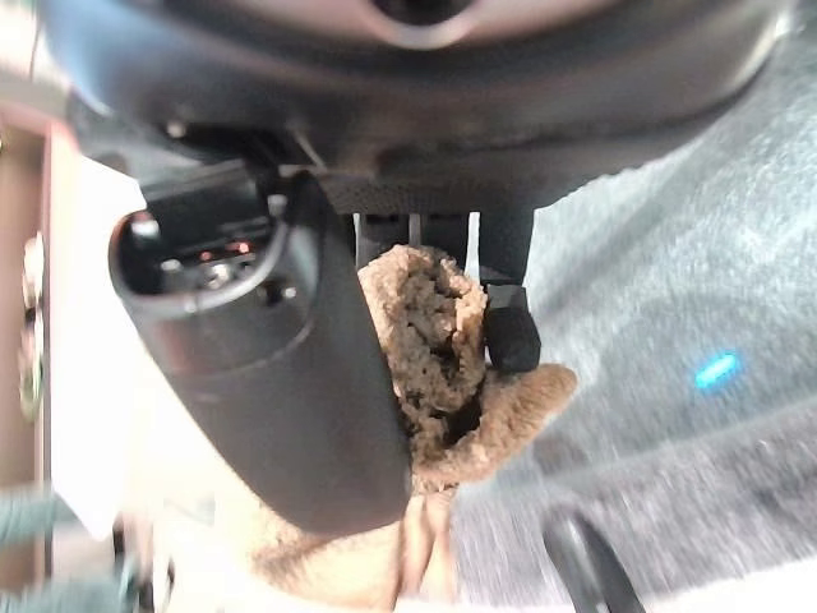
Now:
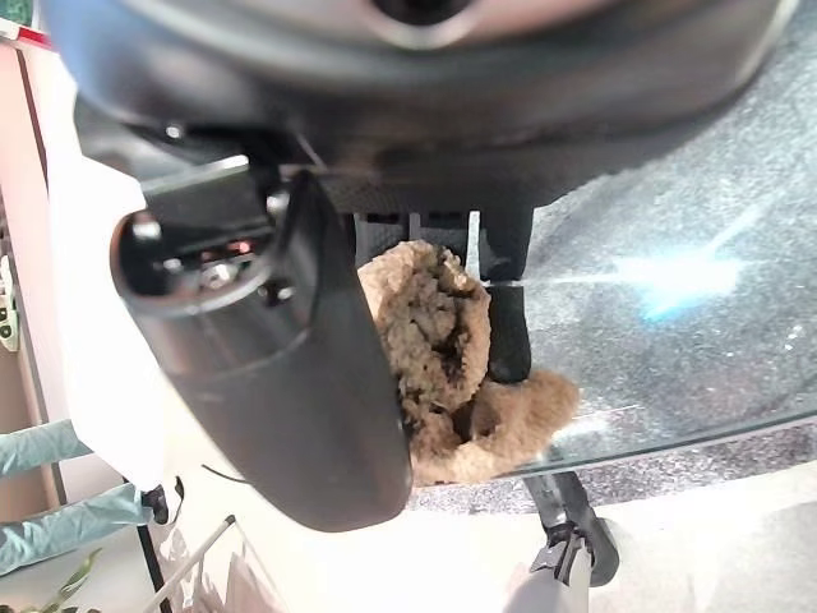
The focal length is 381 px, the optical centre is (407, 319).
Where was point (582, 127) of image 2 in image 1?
on the gripper
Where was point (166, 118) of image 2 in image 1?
on the gripper
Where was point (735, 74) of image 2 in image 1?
on the gripper
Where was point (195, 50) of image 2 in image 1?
on the gripper
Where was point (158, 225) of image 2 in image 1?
on the gripper
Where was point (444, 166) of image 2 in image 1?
on the gripper
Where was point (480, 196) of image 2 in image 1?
on the gripper
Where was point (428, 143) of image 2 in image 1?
on the gripper
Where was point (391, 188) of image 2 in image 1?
on the gripper
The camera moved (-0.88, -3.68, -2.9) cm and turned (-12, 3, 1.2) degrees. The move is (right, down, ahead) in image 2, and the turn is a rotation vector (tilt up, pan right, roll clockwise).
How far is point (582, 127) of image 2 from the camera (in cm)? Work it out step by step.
Match in image 1: it moves with the camera, so can't triangulate
Depth ~ 4.9 cm
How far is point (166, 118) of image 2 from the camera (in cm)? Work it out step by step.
Match in image 1: it moves with the camera, so can't triangulate
Depth ~ 4.6 cm
